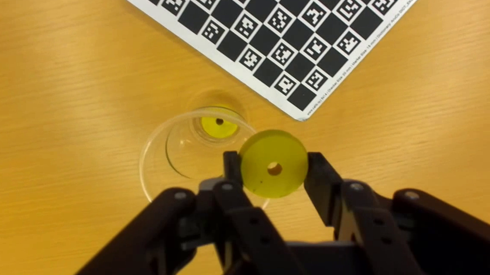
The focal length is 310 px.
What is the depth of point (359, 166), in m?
0.326
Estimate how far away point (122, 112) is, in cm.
32.2
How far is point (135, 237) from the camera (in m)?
0.096
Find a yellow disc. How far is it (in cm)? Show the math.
Pixel: (269, 146)
Edges: (270, 129), (278, 198)
Apparent span = √((278 − 270)² + (198 − 129)²) = 69 px
Physical span ≈ 3.7 cm
Depth = focal length × physical span / apparent span = 310 × 3.7 / 69 = 16.6 cm
